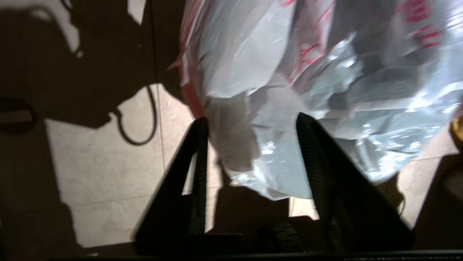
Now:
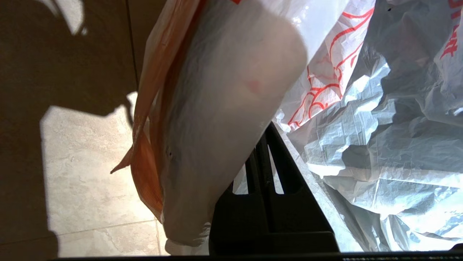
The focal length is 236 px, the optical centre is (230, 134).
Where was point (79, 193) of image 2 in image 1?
[100, 164]
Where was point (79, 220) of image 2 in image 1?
[98, 191]
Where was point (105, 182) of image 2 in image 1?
[123, 154]
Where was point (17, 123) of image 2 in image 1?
[53, 97]
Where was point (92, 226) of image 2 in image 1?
[109, 197]
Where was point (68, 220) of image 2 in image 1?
[89, 190]
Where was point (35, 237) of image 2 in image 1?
[59, 206]
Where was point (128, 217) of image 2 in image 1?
[142, 190]
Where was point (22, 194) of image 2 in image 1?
[51, 163]
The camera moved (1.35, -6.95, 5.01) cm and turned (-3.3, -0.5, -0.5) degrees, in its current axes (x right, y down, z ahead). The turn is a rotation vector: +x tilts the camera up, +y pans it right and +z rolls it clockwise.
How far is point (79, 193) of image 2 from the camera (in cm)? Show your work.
Same point in image 1: (100, 164)
Lens distortion: small
Corrected for the turn = (100, 164) rotated by (3.3, 0.5, 0.5) degrees = (103, 149)
Shift in y = 149 - 193 = -44 px
Pixels from centre = 149 - 134 = 15 px
Depth = (focal length * move down - pixels from centre * move ahead) / shift = (236 * (-6.95) - 15 * 5.01) / (-44) = (-1640.2 - 75.15) / (-44) = -1715.35 / (-44) = 39.0 cm
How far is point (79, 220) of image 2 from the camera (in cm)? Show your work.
Same point in image 1: (98, 191)
Lens distortion: small
Corrected for the turn = (98, 191) rotated by (3.3, 0.5, 0.5) degrees = (102, 175)
Shift in y = 175 - 220 = -45 px
Pixels from centre = 175 - 134 = 41 px
Depth = (focal length * move down - pixels from centre * move ahead) / shift = (236 * (-6.95) - 41 * 5.01) / (-45) = (-1640.2 - 205.41) / (-45) = -1845.61 / (-45) = 41.0 cm
